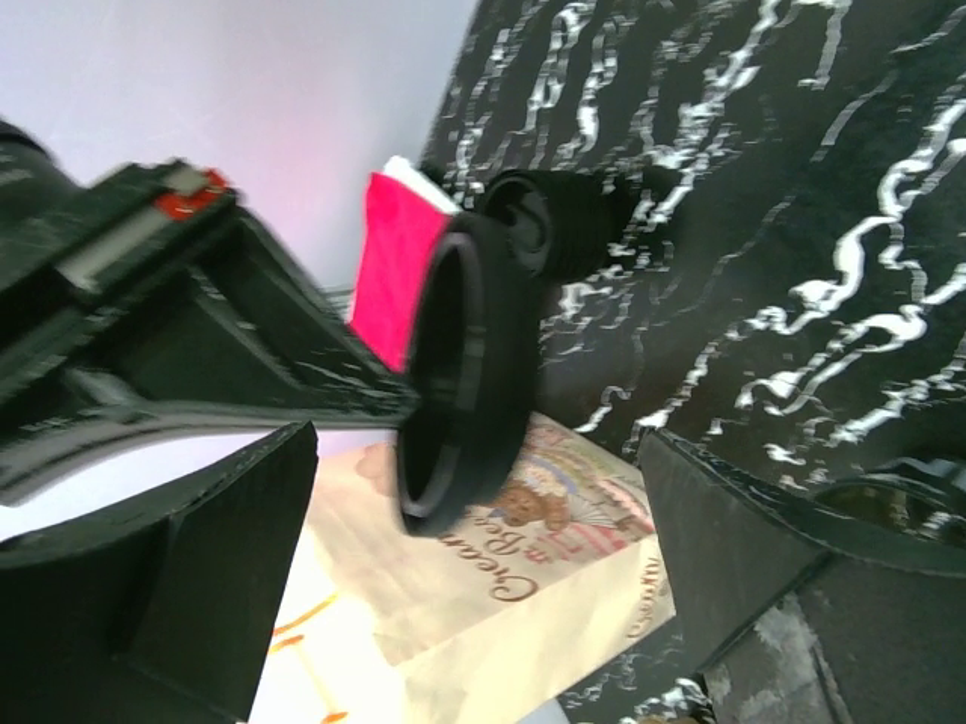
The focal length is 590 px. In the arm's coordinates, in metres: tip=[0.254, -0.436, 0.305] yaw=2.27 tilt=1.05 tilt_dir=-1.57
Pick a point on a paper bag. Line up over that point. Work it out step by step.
Paper bag: at (468, 626)
Spot straight below the gripper: (907, 320)
Gap right in the image ≈ -0.105 m
Gap up in the image ≈ -0.162 m
Image right, in the arm's axes = (cos(yaw), sin(yaw)) = (cos(2.27), sin(2.27)) = (-0.644, 0.765)
Image up, in the arm's axes = (-sin(yaw), cos(yaw)) = (-0.765, -0.644)
Move = gap right × image right + gap up × image up = -0.105 × (-0.644, 0.765) + (-0.162) × (-0.765, -0.644) = (0.192, 0.024) m
Target = tip + move = (0.254, -0.436) + (0.192, 0.024) = (0.446, -0.412) m
Length of the move = √(0.192² + 0.024²) = 0.193 m
Lined up before moving (within 0.02 m)? 0.193 ≥ 0.02, so no
